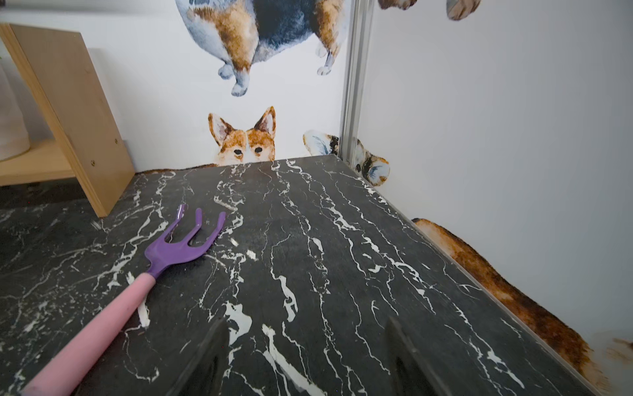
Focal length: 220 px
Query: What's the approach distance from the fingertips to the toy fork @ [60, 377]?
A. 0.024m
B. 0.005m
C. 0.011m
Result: A
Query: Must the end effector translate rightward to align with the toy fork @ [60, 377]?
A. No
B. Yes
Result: A
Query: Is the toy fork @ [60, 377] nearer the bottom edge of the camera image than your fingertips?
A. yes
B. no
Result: A
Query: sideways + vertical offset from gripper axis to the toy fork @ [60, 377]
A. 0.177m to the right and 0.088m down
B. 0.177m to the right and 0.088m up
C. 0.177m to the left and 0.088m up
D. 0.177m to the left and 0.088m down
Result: D
